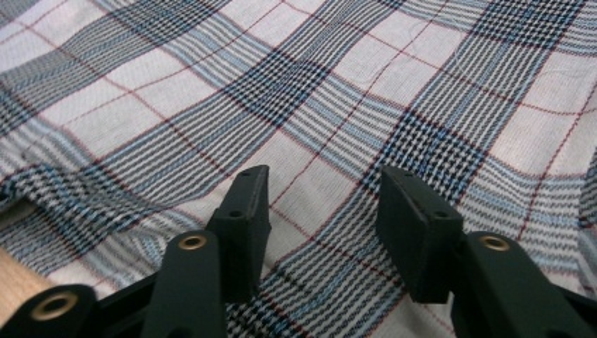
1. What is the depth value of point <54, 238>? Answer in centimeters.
11.5 cm.
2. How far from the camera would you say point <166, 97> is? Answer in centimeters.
16.5 cm.
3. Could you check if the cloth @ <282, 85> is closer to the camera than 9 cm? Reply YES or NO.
NO.
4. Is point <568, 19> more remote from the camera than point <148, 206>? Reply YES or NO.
YES.
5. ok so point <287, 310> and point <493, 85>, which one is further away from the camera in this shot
Point <493, 85>.
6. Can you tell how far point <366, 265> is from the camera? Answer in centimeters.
12.5 cm.
